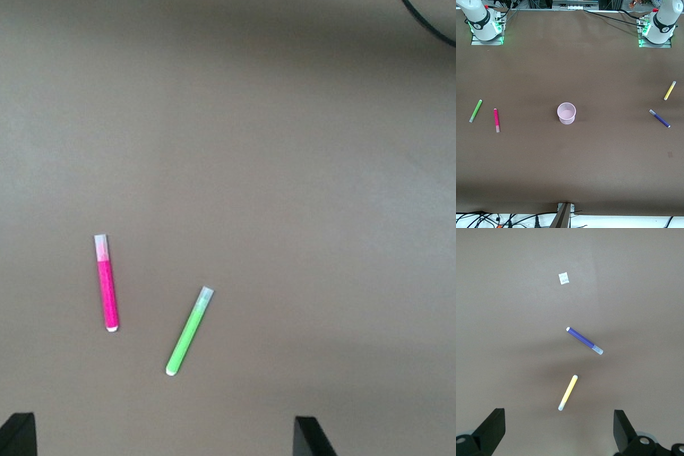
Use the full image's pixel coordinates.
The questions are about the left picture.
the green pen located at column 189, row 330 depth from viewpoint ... 600 millimetres
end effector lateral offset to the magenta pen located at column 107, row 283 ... 109 millimetres to the left
